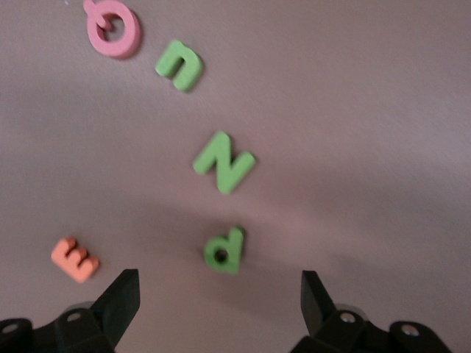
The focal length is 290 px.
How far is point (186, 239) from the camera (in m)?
0.205
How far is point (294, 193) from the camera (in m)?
0.190
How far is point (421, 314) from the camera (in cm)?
19.5
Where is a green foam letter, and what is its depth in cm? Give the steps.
Position in the image: (179, 55)
Edge pixels: (164, 53), (197, 79)
Size in the image = √((197 - 164)² + (79 - 53)²) = 42 px
Actual size ≈ 2.6 cm
Distance = focal length · actual size / size in the image = 290 · 2.6 / 42 = 18.0 cm
